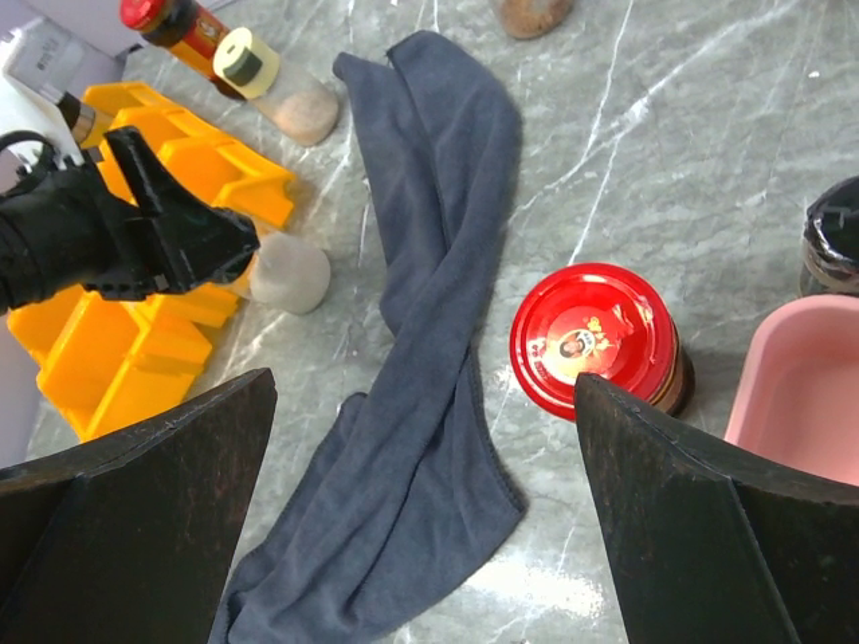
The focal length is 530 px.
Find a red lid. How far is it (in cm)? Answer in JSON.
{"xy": [592, 318], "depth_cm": 21.2}
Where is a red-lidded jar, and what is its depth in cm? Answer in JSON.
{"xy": [183, 27], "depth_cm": 51.1}
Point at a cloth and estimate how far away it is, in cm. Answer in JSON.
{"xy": [404, 503], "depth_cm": 37.4}
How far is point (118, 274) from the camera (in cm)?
31.7
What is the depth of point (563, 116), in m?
0.397
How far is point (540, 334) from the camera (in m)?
0.221
